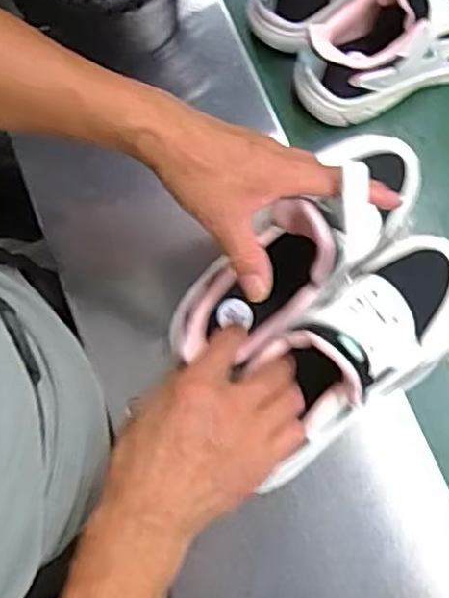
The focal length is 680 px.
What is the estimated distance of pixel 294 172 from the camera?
0.438 meters

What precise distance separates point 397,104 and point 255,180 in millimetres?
260

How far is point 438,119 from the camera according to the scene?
24.13 inches

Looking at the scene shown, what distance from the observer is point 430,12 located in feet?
1.716

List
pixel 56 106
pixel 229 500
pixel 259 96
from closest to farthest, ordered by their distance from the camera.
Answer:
1. pixel 56 106
2. pixel 229 500
3. pixel 259 96

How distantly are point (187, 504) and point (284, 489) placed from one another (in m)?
0.163

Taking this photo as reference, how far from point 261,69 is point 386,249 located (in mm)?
232

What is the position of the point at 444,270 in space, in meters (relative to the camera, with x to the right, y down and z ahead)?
(0.176, -0.023, 0.532)

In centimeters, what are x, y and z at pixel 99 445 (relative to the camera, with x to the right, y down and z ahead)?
(-9.2, 10.8, 55.8)

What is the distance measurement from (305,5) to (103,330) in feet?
1.189

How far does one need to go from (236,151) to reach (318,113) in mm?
220

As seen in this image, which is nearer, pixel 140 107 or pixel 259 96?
pixel 140 107

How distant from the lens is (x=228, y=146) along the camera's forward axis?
0.427m

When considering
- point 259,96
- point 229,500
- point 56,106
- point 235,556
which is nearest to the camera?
point 56,106

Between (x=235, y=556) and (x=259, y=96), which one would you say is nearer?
(x=235, y=556)

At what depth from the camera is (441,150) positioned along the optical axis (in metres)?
0.610

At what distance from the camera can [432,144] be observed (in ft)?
2.005

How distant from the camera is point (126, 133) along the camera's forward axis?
0.417 meters

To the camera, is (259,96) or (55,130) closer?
(55,130)

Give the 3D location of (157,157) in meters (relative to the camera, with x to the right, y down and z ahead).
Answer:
(-0.042, -0.089, 0.422)

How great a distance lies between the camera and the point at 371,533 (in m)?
0.570

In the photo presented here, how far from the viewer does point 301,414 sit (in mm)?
478

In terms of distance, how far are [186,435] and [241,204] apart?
146 mm
